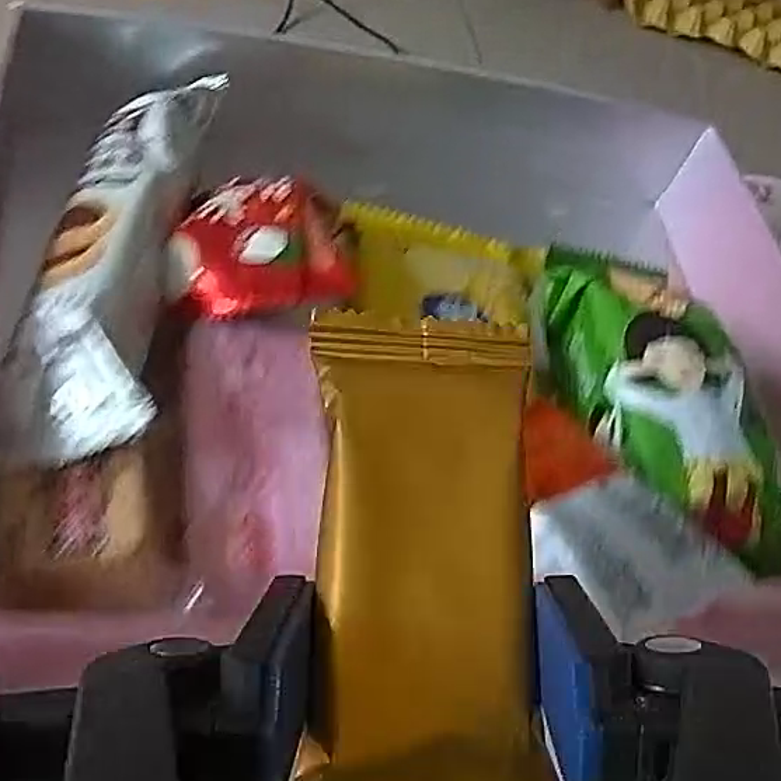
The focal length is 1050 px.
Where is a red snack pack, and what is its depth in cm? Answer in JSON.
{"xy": [257, 246], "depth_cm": 25.7}
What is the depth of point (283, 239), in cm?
25.9
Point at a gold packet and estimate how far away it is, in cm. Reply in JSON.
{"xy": [428, 777], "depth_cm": 13.0}
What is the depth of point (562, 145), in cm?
36.3
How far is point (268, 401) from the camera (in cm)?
24.0
